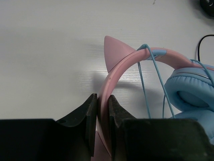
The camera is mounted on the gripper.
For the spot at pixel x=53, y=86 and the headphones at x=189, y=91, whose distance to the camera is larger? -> spot at pixel x=53, y=86
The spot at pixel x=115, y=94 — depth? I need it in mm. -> 253
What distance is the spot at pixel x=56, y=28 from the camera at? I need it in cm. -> 25.8
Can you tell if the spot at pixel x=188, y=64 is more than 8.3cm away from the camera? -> Yep.
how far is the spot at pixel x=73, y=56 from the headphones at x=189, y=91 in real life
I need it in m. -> 0.201
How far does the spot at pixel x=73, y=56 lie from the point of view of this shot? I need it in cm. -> 25.3
